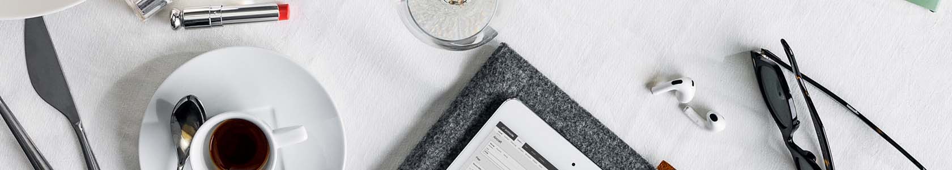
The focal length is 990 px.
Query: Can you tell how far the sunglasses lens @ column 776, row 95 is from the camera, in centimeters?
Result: About 71.8 centimeters
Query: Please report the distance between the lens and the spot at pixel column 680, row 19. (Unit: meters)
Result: About 0.714 meters
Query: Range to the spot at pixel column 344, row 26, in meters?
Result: About 0.694 meters
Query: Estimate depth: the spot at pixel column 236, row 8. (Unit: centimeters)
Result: About 67.2 centimeters
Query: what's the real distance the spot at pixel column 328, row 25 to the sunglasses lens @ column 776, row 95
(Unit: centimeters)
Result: About 32.4 centimeters
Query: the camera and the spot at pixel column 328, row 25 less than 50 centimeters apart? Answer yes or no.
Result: No
